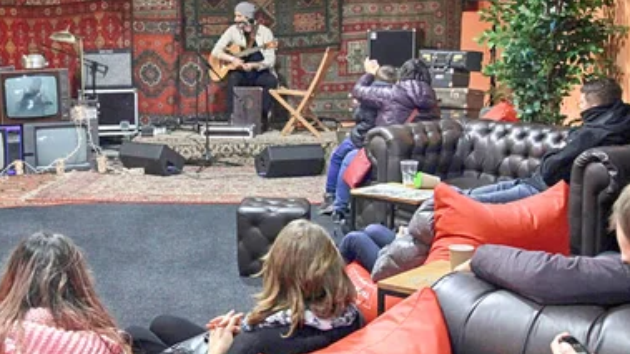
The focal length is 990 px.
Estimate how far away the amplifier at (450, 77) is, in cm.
932.0
